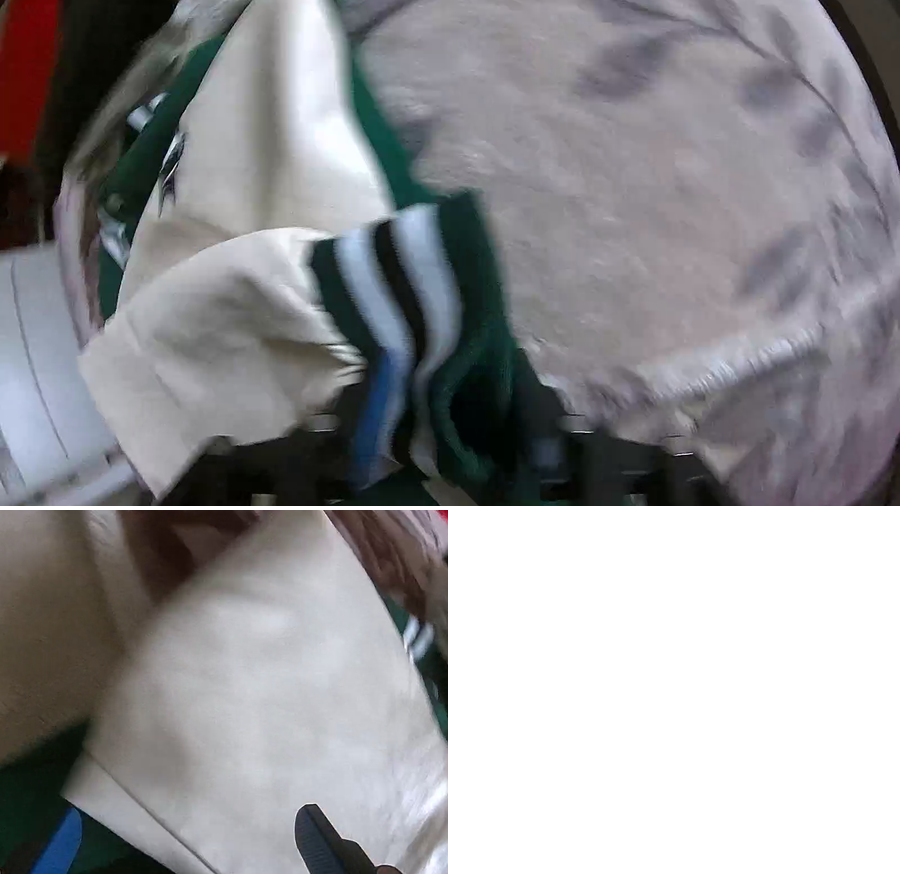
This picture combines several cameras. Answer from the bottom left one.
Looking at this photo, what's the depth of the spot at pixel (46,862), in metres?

0.072 m

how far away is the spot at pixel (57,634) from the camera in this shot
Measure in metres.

0.179 m

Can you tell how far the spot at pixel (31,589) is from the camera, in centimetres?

18.0 cm

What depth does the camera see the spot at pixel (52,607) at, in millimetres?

182 mm

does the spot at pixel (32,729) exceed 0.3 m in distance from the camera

no

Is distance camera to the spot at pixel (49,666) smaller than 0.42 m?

yes

